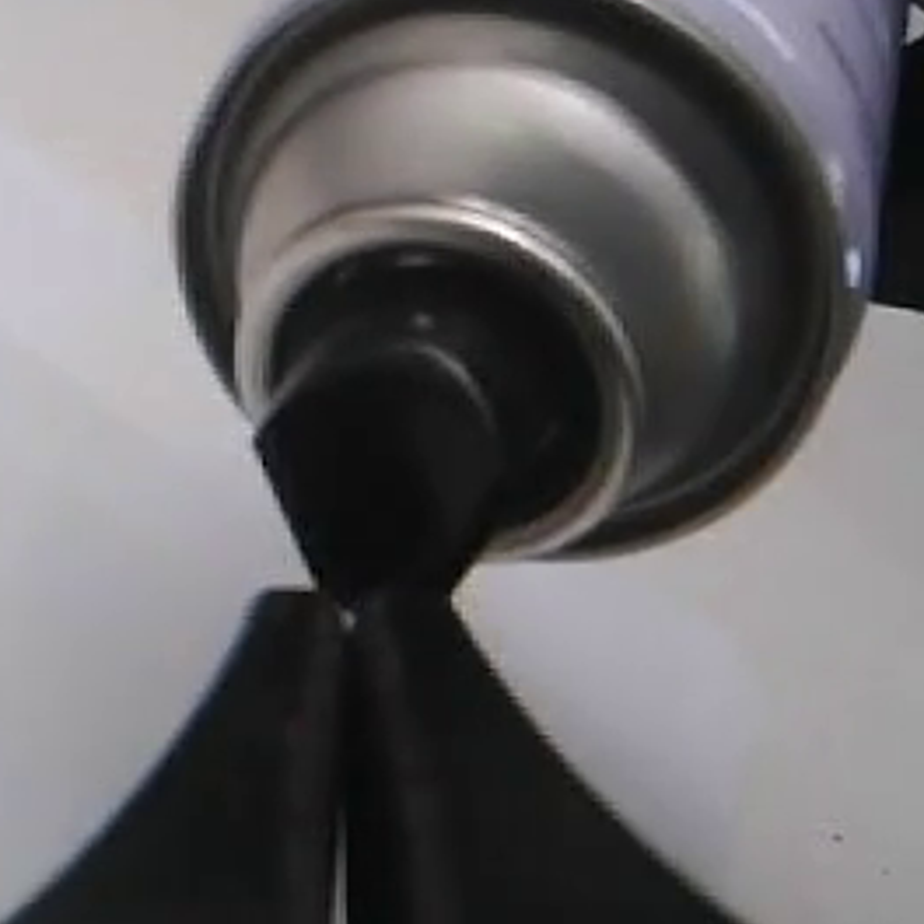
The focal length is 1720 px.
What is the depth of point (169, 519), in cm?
27.8
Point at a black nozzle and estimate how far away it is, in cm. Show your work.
Location: (428, 425)
Endpoints: (273, 488), (576, 336)
Apparent span = √((576 - 273)² + (488 - 336)²) = 339 px
Physical span ≈ 2.7 cm
Depth = focal length · physical span / apparent span = 1720 · 2.7 / 339 = 13.7 cm
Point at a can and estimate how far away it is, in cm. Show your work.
Location: (593, 57)
Endpoints: (239, 53), (884, 137)
Apparent span = √((884 - 239)² + (137 - 53)²) = 650 px
Physical span ≈ 5.7 cm
Depth = focal length · physical span / apparent span = 1720 · 5.7 / 650 = 15.1 cm
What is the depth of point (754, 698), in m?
0.334
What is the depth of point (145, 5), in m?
0.390
